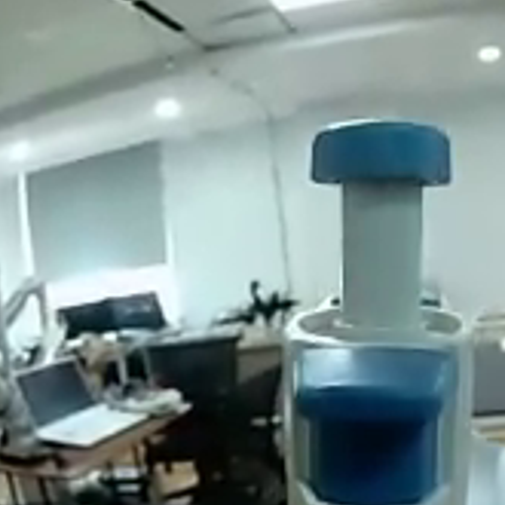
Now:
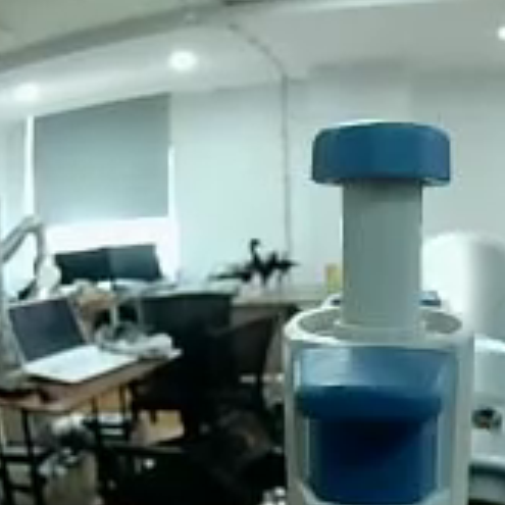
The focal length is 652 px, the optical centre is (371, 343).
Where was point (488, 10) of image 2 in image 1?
[466, 34]
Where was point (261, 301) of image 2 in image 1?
[266, 342]
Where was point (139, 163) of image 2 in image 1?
[133, 213]
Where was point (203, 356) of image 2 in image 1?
[213, 409]
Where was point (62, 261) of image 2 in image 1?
[66, 316]
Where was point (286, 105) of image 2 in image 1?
[275, 145]
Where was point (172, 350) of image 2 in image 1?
[182, 405]
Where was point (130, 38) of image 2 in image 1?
[114, 91]
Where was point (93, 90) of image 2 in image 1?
[82, 144]
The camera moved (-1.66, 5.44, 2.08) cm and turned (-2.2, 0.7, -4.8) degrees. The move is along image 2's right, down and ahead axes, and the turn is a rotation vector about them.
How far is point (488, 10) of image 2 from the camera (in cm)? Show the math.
In image 1: (466, 34)
Lens distortion: too large to triangulate
Estimated depth: about 358.7 cm
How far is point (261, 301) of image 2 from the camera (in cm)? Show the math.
In image 1: (266, 342)
Lens distortion: small
Corrected for the turn = (266, 342) rotated by (2.2, -0.7, 4.8) degrees = (259, 308)
Parallax in y = 308 - 301 = 7 px, too small to triangulate
Estimated depth: about 426.0 cm
